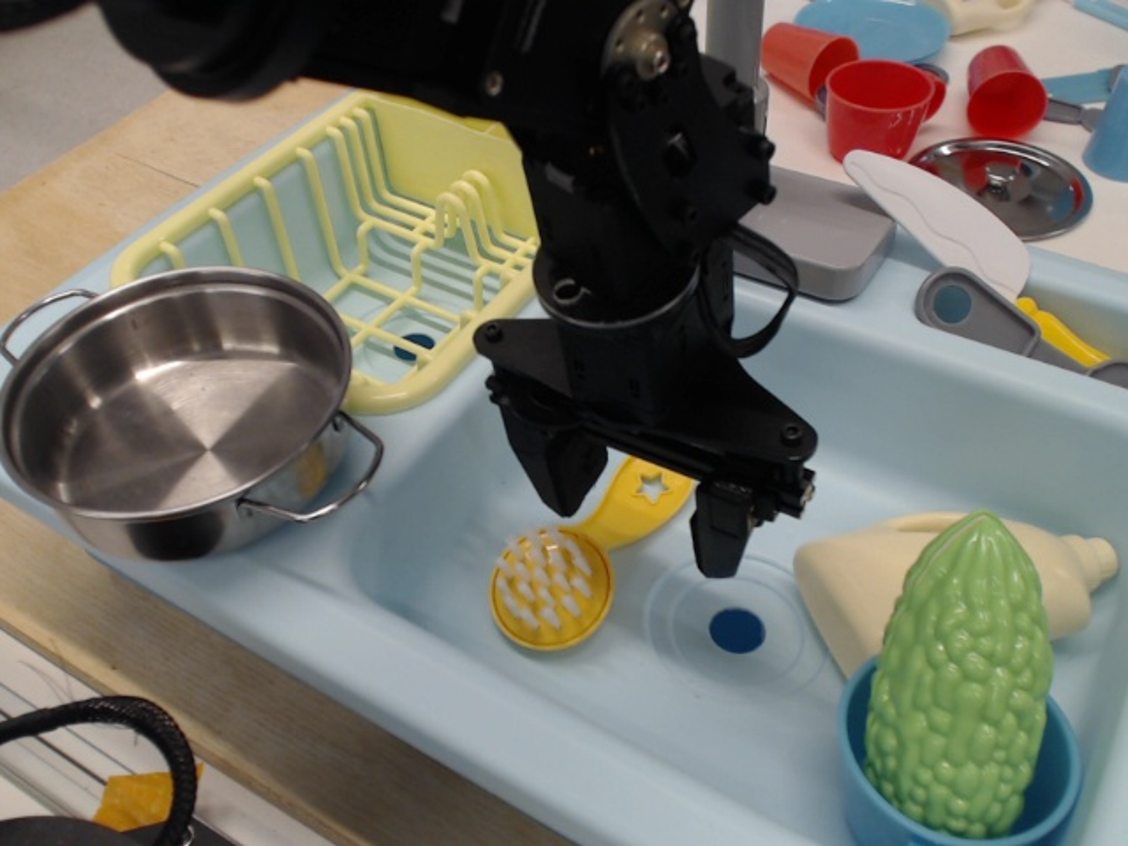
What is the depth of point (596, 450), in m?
0.346
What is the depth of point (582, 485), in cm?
34.6
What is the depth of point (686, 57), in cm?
19.9
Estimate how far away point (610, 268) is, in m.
0.234
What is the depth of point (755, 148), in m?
0.231
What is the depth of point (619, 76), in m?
0.189
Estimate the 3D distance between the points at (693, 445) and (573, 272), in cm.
7.0
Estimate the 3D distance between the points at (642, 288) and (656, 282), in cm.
0.5
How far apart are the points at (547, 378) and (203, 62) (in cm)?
15.9
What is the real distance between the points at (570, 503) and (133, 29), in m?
0.218
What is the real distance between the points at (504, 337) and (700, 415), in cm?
6.3
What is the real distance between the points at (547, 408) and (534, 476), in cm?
2.9
